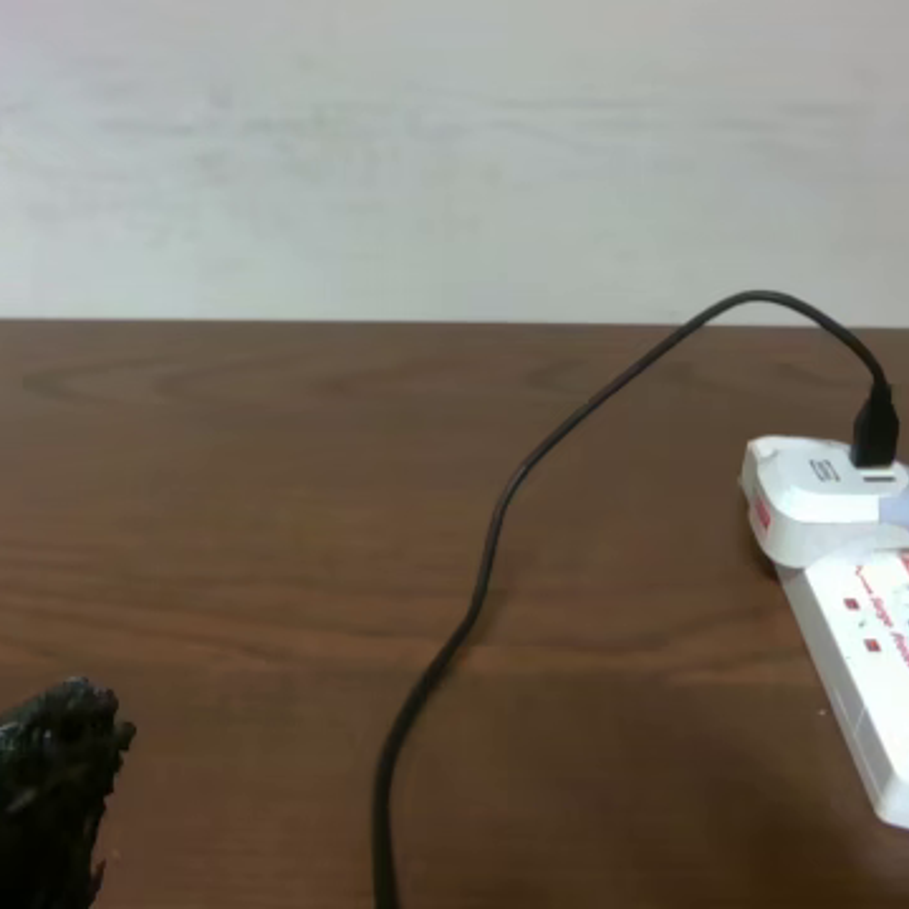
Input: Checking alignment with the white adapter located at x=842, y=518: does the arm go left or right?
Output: The white adapter located at x=842, y=518? right.
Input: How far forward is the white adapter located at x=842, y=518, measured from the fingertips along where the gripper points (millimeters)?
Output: 203 millimeters ahead.
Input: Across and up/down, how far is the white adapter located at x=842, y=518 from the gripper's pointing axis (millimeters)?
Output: The gripper should go 129 millimeters right and 82 millimeters down.
